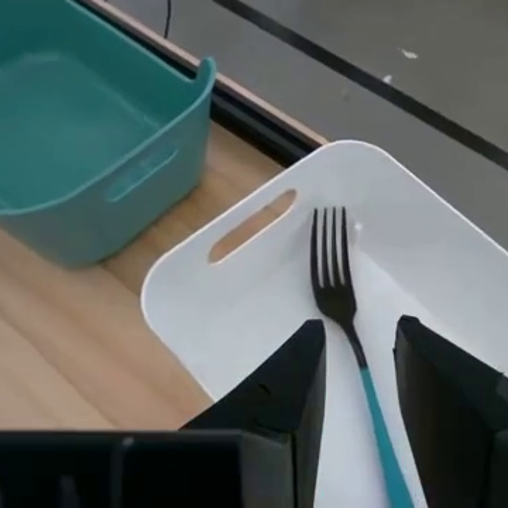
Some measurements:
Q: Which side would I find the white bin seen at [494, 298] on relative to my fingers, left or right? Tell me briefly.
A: Right, I think.
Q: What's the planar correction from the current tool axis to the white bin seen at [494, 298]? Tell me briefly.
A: Go 7.5 centimeters right and 4.3 centimeters down.
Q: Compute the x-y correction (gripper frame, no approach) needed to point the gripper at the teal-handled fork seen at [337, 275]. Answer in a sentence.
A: It's 0.1 centimeters left and 5.0 centimeters down in the gripper's frame.
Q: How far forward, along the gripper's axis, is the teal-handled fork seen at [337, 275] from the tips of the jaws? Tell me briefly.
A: About 15.3 centimeters.
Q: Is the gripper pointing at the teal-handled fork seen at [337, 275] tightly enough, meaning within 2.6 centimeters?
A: No.
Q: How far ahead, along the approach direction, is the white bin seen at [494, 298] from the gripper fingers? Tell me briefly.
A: About 10.8 centimeters along the axis.
